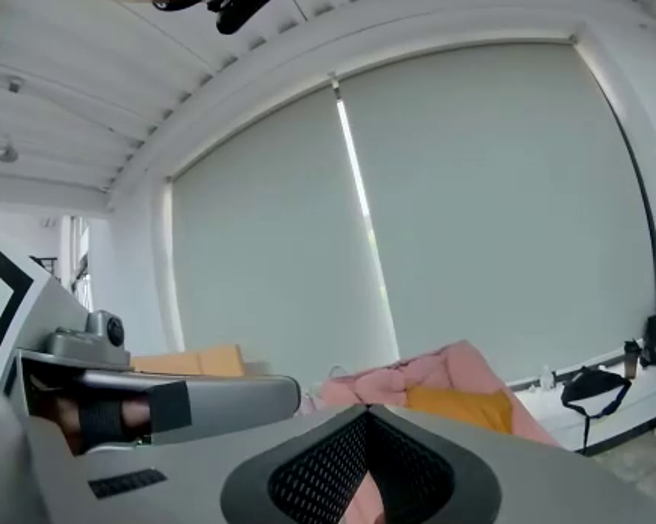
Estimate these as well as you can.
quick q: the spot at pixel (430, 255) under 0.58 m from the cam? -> Nope
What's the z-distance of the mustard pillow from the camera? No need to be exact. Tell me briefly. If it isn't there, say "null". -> Estimated at 0.53 m.
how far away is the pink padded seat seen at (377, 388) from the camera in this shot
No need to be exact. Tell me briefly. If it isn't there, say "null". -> Approximately 0.73 m.
